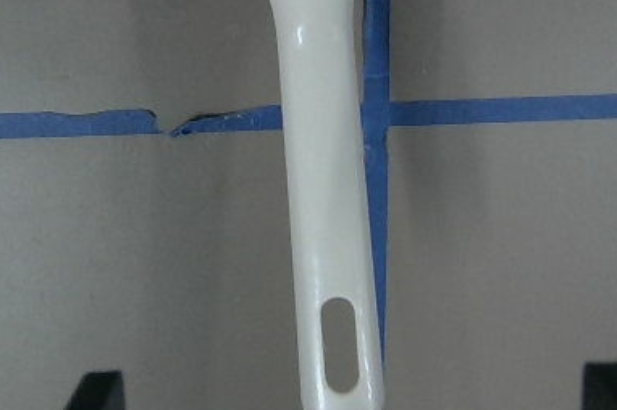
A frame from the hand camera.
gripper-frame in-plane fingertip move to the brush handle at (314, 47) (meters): left 0.01, then up 0.07
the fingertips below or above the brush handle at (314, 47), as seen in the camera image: below
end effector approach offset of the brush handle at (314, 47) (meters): 0.06
